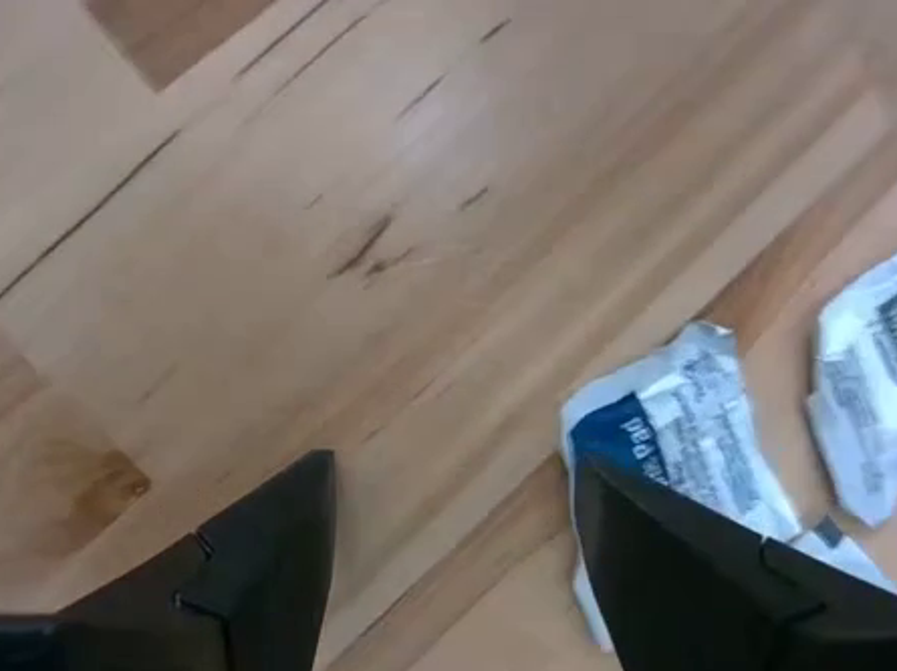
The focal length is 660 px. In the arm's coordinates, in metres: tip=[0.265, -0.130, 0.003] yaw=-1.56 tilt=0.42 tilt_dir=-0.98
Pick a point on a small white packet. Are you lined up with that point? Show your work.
Small white packet: pixel (827, 534)
Where the gripper would land: (453, 480)
Error right in the image ≈ 0.080 m
Error up in the image ≈ -0.018 m
Image right, in the arm's axes = (cos(yaw), sin(yaw)) = (cos(-1.56), sin(-1.56)) = (0.011, -1.000)
Image up, in the arm's axes = (-sin(yaw), cos(yaw)) = (1.000, 0.011)
Move = error right · image right + error up · image up = 0.080 · (0.011, -1.000) + (-0.018) · (1.000, 0.011) = (-0.017, -0.080) m
Goal = tip + move = (0.265, -0.130) + (-0.017, -0.080) = (0.248, -0.210) m
Distance to move = √((-0.017)² + (-0.080)²) = 0.082 m
Lined up (within 0.02 m)? 0.082 ≥ 0.02, so no
